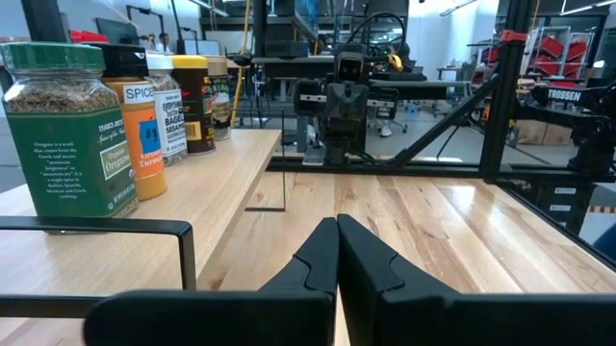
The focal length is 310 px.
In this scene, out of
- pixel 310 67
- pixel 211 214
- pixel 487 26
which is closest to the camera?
pixel 211 214

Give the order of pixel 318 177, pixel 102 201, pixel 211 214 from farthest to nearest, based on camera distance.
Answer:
1. pixel 318 177
2. pixel 211 214
3. pixel 102 201

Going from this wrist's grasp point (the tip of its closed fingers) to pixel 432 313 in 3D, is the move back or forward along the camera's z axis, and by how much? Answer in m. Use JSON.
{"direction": "back", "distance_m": 0.070}

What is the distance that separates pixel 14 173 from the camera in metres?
2.67

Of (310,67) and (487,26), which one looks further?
(487,26)

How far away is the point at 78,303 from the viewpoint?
0.14 m

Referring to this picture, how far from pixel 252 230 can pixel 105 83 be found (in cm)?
33.3

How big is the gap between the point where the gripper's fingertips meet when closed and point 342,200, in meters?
0.50

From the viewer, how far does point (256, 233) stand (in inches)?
19.19

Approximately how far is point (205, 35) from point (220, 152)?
5104 mm

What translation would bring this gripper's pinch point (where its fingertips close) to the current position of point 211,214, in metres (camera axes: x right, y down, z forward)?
(-0.080, 0.008, 0.111)

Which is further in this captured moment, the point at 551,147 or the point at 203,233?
the point at 551,147

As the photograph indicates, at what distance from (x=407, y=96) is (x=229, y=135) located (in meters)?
0.94

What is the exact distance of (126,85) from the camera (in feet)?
0.67

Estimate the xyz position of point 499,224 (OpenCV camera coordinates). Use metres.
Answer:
(0.318, 0.081, 0.522)

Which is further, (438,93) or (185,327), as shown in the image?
(438,93)

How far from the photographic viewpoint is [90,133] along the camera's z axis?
0.17 m

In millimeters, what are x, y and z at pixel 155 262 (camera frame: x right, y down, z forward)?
(-83, 47, 167)

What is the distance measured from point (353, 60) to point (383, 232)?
31.3 centimetres

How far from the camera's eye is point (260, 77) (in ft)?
4.03

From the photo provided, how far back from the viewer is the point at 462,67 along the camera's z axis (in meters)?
5.05

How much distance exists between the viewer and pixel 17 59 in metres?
0.15

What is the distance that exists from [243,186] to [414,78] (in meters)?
1.12

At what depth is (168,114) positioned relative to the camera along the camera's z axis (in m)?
0.31

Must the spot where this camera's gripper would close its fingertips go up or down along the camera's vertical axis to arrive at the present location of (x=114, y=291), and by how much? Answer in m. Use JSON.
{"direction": "down", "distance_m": 0.035}

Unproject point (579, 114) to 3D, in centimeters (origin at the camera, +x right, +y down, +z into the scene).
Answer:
(59.7, -13.7, 68.4)

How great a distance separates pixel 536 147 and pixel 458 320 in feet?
16.38
